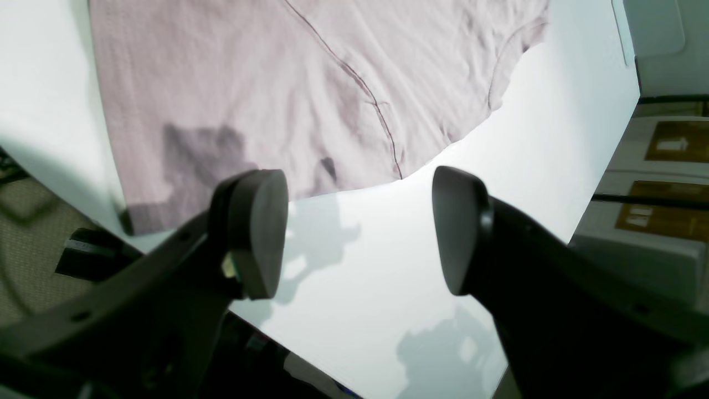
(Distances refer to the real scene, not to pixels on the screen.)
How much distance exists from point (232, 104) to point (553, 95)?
452 mm

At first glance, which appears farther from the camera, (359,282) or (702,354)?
(359,282)

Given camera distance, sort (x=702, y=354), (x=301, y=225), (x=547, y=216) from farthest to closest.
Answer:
(x=547, y=216)
(x=301, y=225)
(x=702, y=354)

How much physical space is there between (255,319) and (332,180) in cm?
11.8

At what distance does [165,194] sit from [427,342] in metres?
0.31

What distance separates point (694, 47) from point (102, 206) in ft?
3.08

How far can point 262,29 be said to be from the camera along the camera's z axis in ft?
0.63

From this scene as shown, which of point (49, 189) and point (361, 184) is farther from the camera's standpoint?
point (361, 184)

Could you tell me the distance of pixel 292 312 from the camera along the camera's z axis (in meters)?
0.24

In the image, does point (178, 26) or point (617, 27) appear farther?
point (617, 27)

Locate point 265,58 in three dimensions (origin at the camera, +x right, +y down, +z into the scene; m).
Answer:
(-0.058, -0.092, 0.196)

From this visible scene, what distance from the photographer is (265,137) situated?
0.20 m

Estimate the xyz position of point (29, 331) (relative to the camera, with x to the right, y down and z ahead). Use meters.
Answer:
(-0.052, 0.021, 0.047)

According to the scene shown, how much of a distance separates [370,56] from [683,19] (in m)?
0.70

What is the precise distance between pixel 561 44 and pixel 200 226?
529mm

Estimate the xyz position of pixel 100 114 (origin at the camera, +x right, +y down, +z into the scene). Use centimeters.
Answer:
(-13.1, -4.4, 15.4)

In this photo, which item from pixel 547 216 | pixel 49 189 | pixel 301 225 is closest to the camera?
pixel 49 189

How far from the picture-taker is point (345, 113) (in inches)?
9.28

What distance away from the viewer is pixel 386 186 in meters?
0.27

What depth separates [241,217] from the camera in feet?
0.25

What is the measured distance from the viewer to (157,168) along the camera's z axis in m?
0.17

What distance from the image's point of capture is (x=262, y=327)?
0.742 ft

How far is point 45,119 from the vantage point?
143mm
